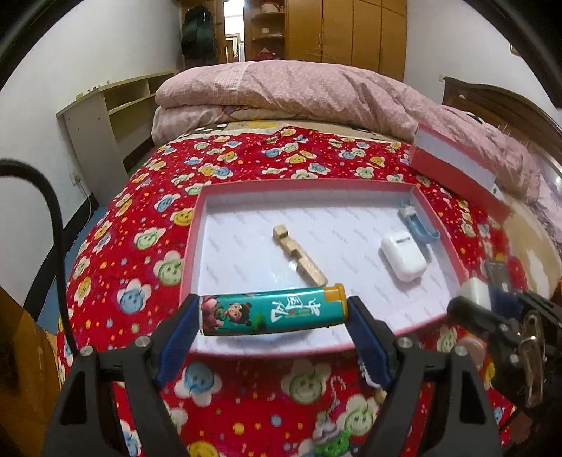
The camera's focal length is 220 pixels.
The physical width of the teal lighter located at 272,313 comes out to 22 mm.
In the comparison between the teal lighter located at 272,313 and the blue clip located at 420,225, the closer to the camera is the teal lighter.
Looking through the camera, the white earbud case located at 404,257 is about 188 mm away.
